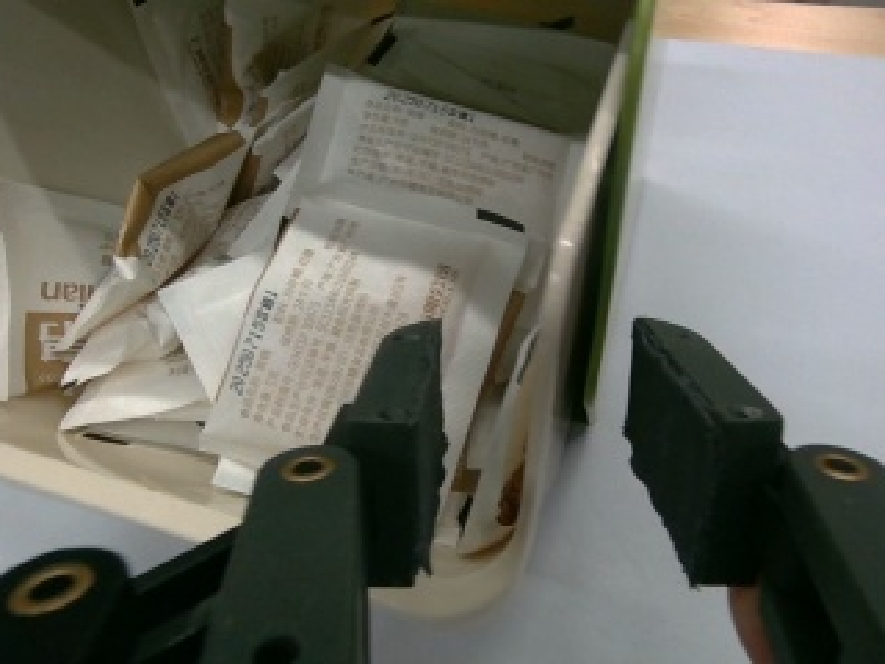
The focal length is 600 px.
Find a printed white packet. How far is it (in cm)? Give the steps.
Location: (56, 228)
Edges: (48, 385), (57, 195)
Size in pixels = sqrt((57 - 48)^2 + (385 - 195)^2) = 190 px
Physical size ≈ 4.7 cm
Depth = focal length * physical size / size in pixels = 600 * 4.7 / 190 = 14.8 cm
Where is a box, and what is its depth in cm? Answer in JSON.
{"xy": [34, 109], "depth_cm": 13.7}
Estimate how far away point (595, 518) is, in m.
0.163
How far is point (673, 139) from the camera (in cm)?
25.7
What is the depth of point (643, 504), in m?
0.165
